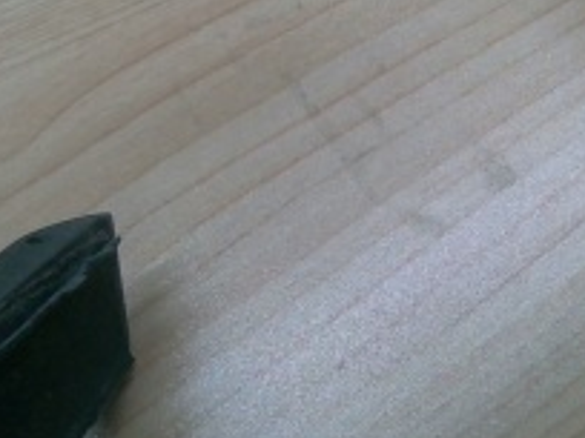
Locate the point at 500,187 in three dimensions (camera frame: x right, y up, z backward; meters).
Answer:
(0.037, 0.006, -0.106)

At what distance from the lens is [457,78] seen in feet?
0.381

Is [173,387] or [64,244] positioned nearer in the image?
[64,244]

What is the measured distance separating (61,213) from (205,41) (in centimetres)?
4.3

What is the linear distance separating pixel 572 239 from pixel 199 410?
0.217 ft

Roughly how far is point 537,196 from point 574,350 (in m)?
0.027

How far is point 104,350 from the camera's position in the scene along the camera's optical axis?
83 mm

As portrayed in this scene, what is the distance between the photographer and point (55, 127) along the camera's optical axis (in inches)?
4.77

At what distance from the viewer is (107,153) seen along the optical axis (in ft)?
0.387

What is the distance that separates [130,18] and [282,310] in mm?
71

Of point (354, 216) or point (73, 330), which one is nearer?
point (73, 330)

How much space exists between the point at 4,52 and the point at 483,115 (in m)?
0.095

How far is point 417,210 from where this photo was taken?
0.106 m

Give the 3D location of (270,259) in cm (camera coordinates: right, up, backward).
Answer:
(-0.3, -0.7, -10.6)

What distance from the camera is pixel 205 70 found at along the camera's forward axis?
0.405 feet

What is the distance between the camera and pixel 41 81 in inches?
4.97

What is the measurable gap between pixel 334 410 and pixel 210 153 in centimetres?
5.0

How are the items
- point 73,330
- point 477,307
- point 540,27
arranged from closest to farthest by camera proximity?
point 73,330 < point 477,307 < point 540,27

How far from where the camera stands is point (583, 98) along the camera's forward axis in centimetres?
11.1

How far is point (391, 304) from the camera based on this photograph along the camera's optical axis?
0.100 m

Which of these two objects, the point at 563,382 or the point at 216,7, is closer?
the point at 563,382

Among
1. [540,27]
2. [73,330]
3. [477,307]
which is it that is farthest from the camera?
[540,27]

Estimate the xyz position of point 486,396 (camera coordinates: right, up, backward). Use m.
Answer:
(0.029, -0.027, -0.092)
